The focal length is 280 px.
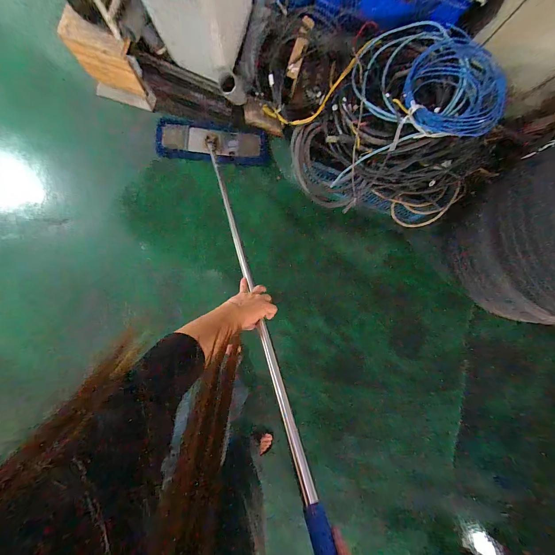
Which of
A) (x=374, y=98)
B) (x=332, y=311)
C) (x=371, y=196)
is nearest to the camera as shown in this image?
(x=374, y=98)

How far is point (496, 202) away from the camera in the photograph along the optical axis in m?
1.05

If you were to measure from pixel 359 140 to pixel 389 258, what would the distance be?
1.583 feet

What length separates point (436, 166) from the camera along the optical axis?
3.035 feet

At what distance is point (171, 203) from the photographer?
126.2 centimetres

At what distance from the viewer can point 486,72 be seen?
2.745 ft

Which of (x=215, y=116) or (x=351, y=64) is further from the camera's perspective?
(x=215, y=116)

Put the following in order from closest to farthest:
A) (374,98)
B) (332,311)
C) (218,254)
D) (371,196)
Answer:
(374,98), (371,196), (332,311), (218,254)

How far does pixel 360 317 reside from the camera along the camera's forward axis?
1.12 m

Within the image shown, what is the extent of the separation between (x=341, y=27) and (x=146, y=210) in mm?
1013

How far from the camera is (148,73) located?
1.03 meters

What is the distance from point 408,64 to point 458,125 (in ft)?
0.82

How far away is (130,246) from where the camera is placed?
1.25m

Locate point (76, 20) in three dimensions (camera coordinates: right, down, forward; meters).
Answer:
(-0.637, -0.817, 0.874)

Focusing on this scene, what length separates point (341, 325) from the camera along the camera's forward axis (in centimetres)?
114.5

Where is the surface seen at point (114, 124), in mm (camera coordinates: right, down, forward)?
(-680, -641, 1152)

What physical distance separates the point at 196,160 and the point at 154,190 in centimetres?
23.3

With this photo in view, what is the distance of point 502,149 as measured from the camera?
4.330 ft

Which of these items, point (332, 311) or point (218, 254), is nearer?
point (332, 311)

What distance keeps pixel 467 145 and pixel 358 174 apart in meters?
0.33

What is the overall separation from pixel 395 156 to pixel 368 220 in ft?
0.80

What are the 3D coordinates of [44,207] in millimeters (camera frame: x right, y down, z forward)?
(-972, -292, 1147)
